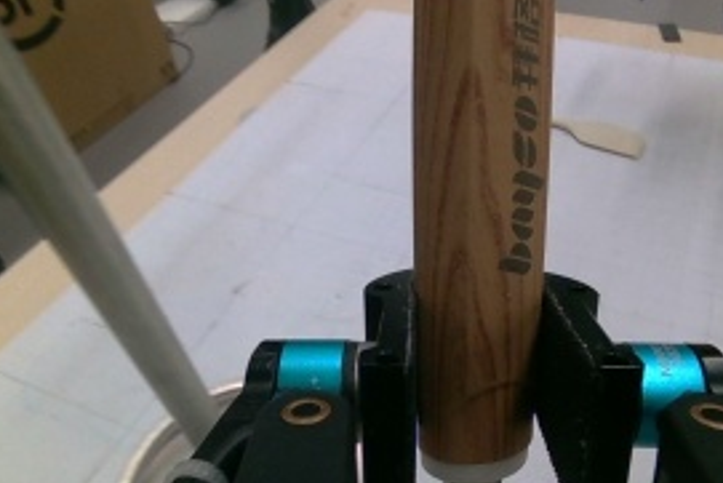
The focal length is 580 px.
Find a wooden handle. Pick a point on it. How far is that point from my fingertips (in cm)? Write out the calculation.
Where the fingertips would meet: at (468, 331), depth ≈ 11.4 cm
Wooden handle: at (484, 14), depth ≈ 8.0 cm
Ahead = object depth - fingertip depth = 8.0 - 11.4 = -3.4 cm
Right of the fingertips ≈ -0.1 cm
Down from the fingertips ≈ -4.6 cm
Straight-line distance = √(ahead² + right² + down²) = √((-3.4)² + (-0.1)² + (-4.6)²) = 5.7 cm
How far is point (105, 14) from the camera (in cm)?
160.0
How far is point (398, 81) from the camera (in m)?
0.62
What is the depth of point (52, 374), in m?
0.39
